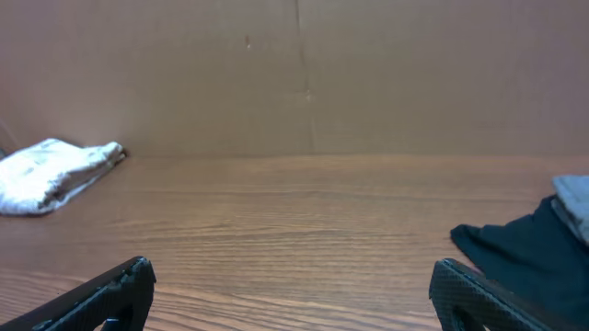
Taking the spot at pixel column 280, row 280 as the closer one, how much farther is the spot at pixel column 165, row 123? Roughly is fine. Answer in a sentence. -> Relative to the camera, the spot at pixel column 165, row 123 is deeper than the spot at pixel column 280, row 280 by 35cm.
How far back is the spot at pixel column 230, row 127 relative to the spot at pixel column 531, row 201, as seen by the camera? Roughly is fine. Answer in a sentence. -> The range offset of the spot at pixel column 230, row 127 beyond the spot at pixel column 531, row 201 is 24cm.
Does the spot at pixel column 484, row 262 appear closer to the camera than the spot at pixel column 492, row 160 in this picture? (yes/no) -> yes
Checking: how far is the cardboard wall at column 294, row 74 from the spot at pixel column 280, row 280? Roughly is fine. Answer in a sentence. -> The estimated distance from the spot at pixel column 280, row 280 to the cardboard wall at column 294, row 74 is 38cm.
